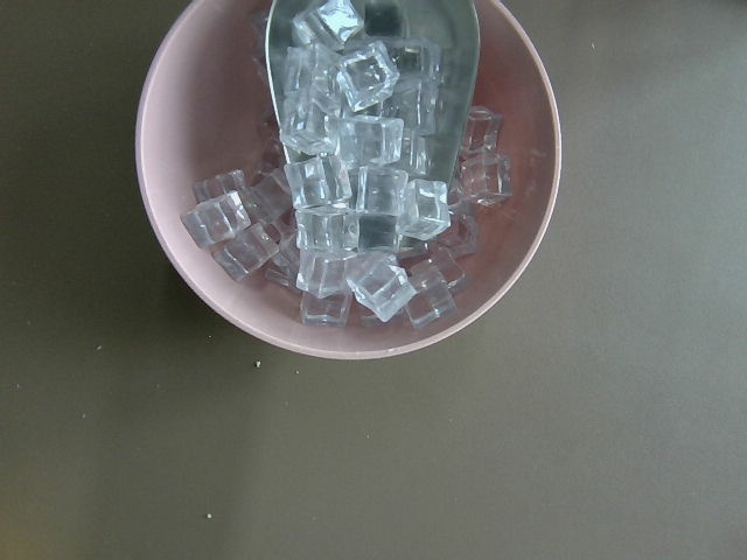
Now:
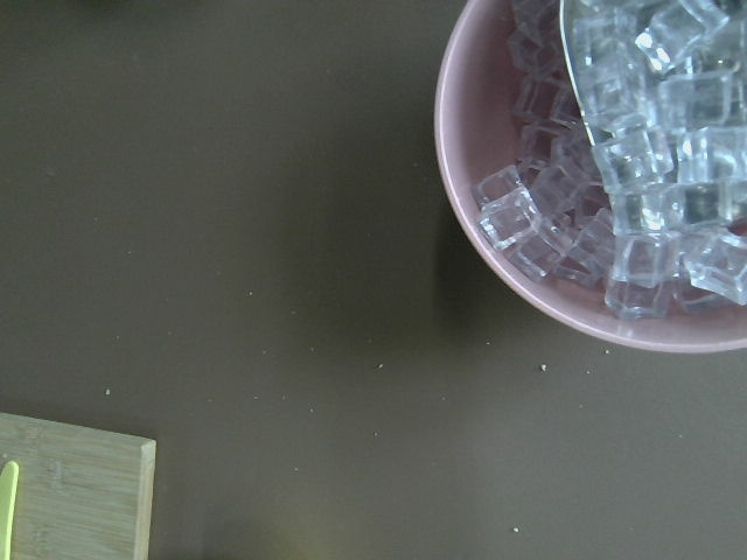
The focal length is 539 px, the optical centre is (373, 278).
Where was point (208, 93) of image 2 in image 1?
out of view
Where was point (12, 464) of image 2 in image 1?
out of view
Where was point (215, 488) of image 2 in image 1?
out of view
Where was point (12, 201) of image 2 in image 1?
out of view
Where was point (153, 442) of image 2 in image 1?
out of view
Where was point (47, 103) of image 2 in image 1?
out of view
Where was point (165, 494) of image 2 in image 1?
out of view
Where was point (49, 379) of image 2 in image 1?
out of view
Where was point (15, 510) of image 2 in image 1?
out of view
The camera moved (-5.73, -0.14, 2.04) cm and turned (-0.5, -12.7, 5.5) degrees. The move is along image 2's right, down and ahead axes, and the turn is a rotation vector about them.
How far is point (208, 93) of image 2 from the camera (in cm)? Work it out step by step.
In image 1: out of view, so can't triangulate
Estimated depth ~ 35.8 cm
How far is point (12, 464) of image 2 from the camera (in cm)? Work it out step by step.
In image 1: out of view, so can't triangulate
Estimated depth ~ 36.2 cm
